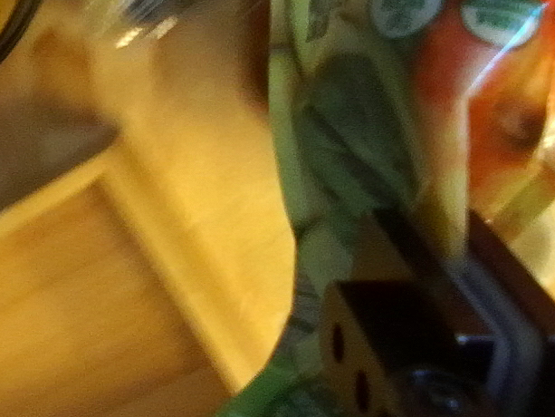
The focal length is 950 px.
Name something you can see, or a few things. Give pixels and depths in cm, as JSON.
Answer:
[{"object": "green-and-red baby food pouch", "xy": [364, 100], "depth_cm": 16.7}]

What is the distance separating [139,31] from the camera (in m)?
0.401

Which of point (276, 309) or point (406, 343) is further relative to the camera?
point (276, 309)

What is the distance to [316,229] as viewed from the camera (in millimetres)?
177

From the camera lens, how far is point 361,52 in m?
0.167

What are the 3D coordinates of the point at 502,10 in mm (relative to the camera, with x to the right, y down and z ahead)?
(33, -31, 159)

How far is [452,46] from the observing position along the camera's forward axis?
0.158 m

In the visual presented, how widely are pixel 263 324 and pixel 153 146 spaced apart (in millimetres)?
97

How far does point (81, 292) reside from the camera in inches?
17.16

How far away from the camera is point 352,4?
0.169 m

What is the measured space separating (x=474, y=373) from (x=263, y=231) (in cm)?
31.4

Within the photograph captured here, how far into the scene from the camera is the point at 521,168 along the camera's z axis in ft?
0.565

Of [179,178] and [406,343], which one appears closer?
[406,343]

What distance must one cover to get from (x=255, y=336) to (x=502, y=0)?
306 mm

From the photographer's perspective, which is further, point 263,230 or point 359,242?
point 263,230

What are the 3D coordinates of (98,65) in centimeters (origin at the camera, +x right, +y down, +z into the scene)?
(-7.9, -6.4, 41.8)

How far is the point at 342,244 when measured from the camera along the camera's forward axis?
0.171 metres
